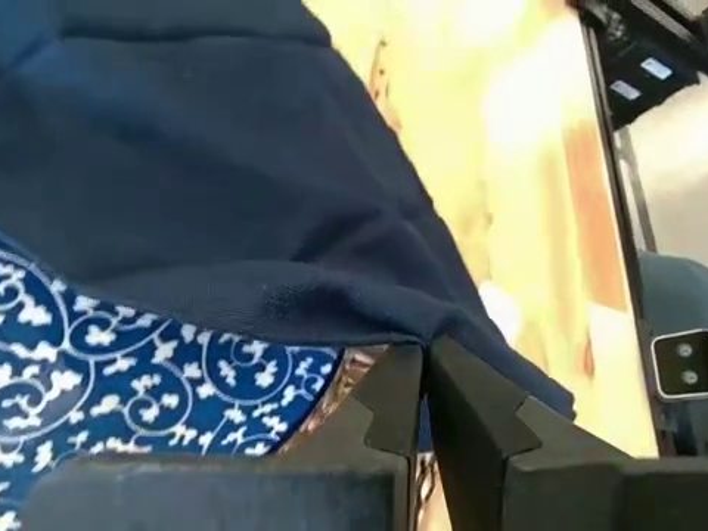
How much is the distance from the surface at (466, 65) to the surface at (497, 46), in inches? -> 2.0 inches
Does the surface at (562, 484) or the surface at (497, 46) sit farther from the camera? -> The surface at (497, 46)
Is the surface at (558, 149) more in the foreground than the surface at (452, 204)? -> Nope
i need the depth for the surface at (27, 93)
Report lengths in inches. -> 7.1 inches
Along the viewing direction, how far away is the surface at (474, 167), in inches? -> 12.9 inches
How far into the scene is the surface at (466, 65), counting from the camera, in inches? -> 14.3 inches
